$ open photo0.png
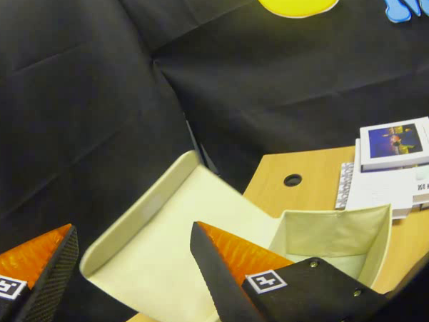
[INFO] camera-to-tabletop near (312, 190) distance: 619 mm.
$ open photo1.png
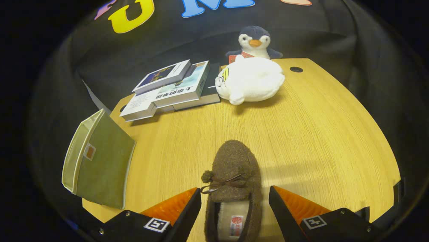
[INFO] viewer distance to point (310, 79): 395 mm.
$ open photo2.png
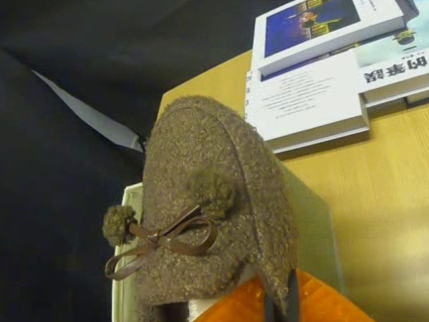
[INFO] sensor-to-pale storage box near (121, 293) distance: 302 mm.
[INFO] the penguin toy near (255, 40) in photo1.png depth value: 347 mm.
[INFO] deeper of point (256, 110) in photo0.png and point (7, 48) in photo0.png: Point (256, 110) in photo0.png.
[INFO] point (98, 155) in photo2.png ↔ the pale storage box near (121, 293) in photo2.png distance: 752 mm.
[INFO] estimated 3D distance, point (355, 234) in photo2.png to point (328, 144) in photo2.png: 151 mm.
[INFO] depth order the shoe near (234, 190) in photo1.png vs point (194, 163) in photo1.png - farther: Point (194, 163) in photo1.png.
